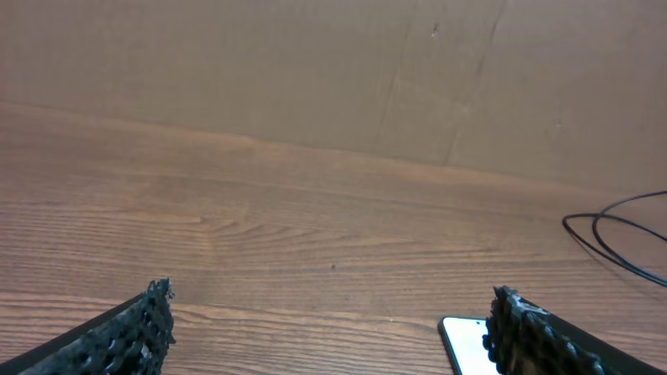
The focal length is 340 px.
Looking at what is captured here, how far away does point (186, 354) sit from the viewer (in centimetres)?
24.8

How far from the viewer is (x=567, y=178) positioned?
2.322 ft

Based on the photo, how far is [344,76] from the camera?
22.60 inches

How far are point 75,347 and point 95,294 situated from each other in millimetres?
267

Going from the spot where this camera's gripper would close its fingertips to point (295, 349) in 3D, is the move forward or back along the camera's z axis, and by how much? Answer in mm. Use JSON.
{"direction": "forward", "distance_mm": 172}

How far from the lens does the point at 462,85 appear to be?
0.597 meters

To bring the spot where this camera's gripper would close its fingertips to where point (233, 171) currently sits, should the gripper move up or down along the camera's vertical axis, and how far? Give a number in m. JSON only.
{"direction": "up", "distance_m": 0.058}

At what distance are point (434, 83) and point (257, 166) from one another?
0.336 meters

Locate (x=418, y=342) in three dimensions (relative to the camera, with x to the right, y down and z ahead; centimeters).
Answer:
(7.4, 13.5, 29.5)

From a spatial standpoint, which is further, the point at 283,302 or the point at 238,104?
the point at 238,104

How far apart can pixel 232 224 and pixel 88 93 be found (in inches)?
15.22

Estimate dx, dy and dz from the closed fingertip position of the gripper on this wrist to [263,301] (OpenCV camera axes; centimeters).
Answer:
(-6.3, 6.8, 20.8)

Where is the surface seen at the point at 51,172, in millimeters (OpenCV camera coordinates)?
(-345, -19, 409)

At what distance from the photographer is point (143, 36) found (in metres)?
0.521

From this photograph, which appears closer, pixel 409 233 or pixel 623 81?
pixel 409 233

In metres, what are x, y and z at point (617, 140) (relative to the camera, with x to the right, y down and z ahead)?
(0.568, -0.097, 0.672)

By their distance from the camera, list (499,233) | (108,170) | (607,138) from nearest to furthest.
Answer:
1. (108,170)
2. (499,233)
3. (607,138)

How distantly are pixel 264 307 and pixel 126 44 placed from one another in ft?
1.571

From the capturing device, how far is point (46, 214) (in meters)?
0.346

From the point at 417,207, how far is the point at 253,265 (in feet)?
0.860

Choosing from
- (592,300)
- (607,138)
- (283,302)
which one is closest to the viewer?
(283,302)

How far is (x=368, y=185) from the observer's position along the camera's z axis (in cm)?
52.9

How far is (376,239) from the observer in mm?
416

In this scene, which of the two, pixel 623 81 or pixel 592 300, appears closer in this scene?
pixel 592 300

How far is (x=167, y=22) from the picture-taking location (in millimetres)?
514

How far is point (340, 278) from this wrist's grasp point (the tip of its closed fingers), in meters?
0.257

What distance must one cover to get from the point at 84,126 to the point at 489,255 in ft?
2.047
